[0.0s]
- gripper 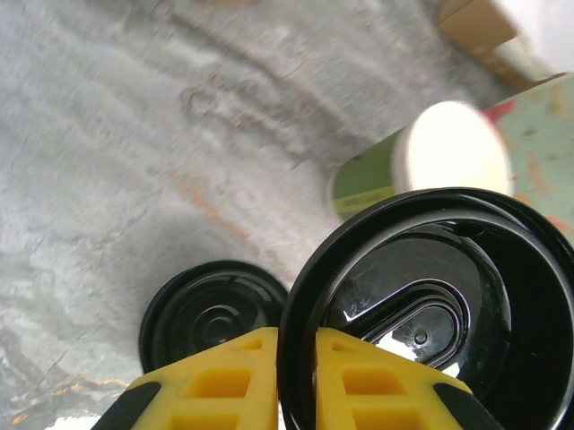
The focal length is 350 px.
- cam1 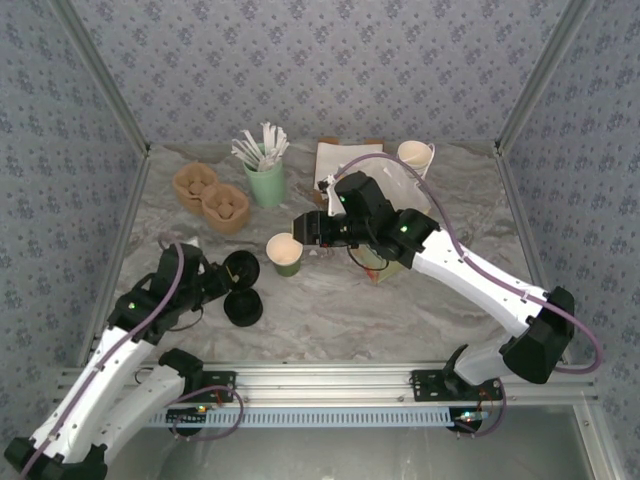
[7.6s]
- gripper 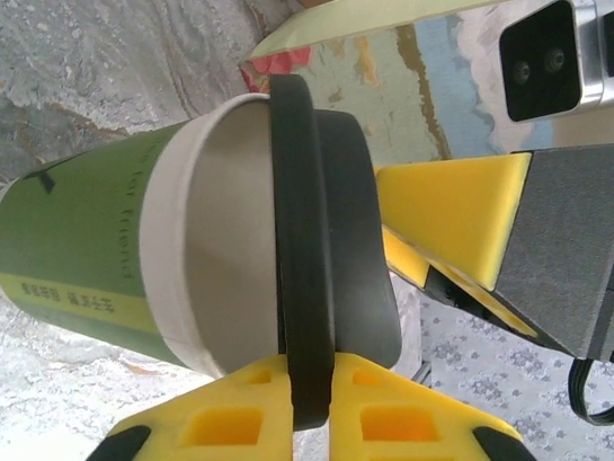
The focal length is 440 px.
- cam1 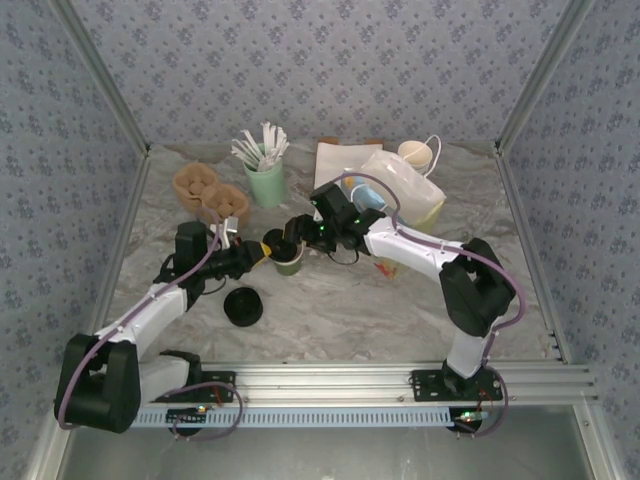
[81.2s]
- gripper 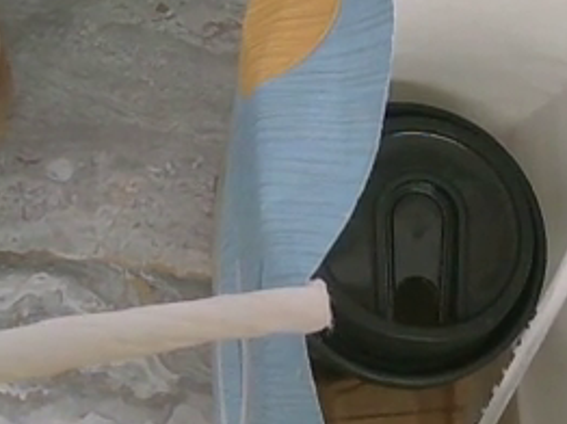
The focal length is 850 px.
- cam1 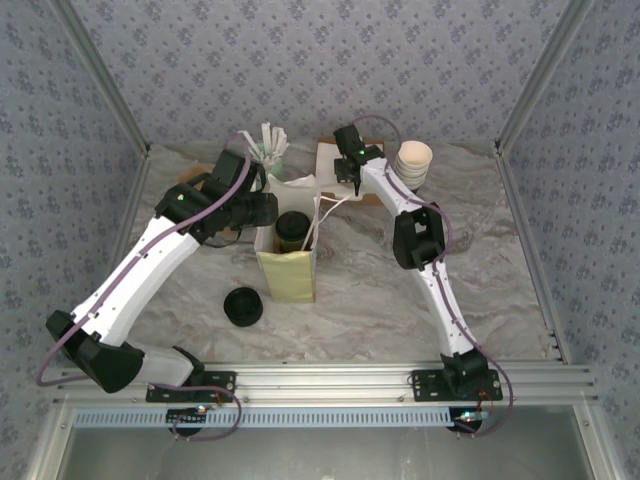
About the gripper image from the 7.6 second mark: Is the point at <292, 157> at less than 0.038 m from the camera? nope
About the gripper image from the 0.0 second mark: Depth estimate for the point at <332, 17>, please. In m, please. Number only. 0.320
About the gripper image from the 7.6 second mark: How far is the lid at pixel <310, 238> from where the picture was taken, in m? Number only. 0.077
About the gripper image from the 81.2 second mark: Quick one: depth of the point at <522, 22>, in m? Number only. 0.217
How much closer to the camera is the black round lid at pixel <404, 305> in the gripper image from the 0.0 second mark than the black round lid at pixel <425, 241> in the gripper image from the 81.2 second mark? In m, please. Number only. 0.139
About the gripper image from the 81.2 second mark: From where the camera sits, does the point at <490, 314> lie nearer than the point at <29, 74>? yep
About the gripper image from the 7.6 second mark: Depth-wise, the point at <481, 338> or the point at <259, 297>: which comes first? point at <259, 297>
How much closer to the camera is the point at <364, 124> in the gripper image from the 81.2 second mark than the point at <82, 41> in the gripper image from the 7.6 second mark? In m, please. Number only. 0.087
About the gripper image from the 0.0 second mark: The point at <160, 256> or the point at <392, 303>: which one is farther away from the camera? point at <160, 256>
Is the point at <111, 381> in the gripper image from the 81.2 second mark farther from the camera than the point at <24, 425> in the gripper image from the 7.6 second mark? yep
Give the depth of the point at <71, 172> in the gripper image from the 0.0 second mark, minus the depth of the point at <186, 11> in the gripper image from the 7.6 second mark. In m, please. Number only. -0.043
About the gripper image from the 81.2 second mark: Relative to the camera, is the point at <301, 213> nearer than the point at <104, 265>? yep
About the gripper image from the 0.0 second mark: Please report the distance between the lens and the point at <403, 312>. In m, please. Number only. 0.109
